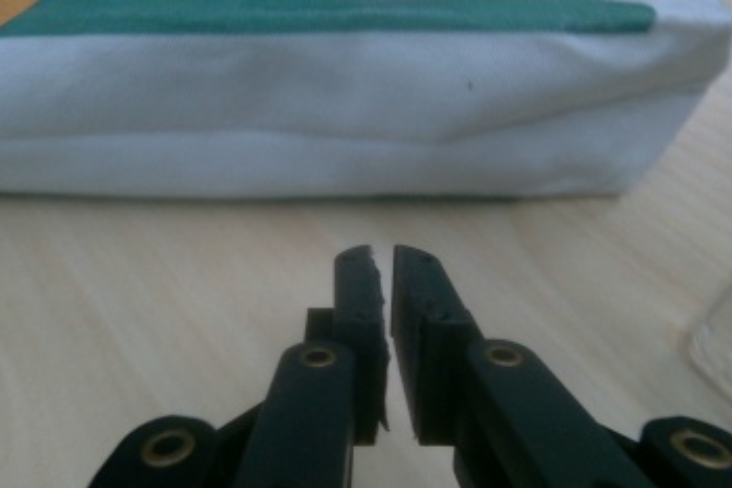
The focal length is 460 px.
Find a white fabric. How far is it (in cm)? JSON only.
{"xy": [341, 114], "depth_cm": 15.1}
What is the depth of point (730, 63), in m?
0.20
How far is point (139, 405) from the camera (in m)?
0.15
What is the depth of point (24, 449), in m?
0.14
